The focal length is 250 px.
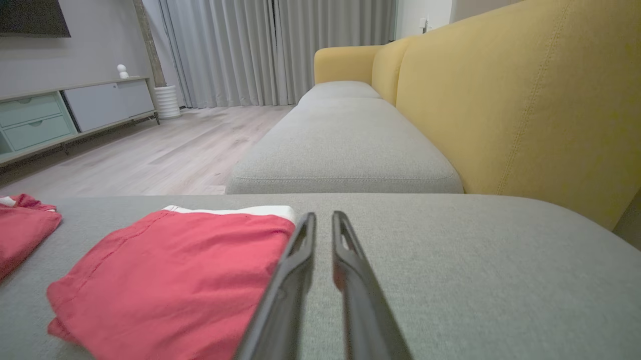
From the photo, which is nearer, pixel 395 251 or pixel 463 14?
pixel 395 251

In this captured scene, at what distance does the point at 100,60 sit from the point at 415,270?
3.314 m

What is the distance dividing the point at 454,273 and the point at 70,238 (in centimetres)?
44.9

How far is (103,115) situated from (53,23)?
768 millimetres

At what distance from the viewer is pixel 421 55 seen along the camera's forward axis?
0.991m

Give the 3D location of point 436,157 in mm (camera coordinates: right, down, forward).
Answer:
(281, -105, 600)

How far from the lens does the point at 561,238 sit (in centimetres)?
28.8

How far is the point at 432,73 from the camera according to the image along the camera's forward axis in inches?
32.61

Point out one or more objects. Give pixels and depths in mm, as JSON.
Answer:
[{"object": "yellow backrest", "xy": [526, 100], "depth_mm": 414}]

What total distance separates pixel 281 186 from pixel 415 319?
41.8cm

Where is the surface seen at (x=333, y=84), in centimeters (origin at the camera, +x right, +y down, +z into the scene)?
(10.6, -101.0, 214.6)

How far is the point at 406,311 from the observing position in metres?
0.198

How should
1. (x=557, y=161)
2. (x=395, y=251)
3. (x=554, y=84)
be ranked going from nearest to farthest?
(x=395, y=251)
(x=554, y=84)
(x=557, y=161)

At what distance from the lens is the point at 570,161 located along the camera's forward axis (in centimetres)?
42.8

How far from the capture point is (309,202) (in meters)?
0.369

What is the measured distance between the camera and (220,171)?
145.2cm

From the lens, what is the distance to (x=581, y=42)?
1.154ft

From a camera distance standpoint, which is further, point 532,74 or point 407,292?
point 532,74
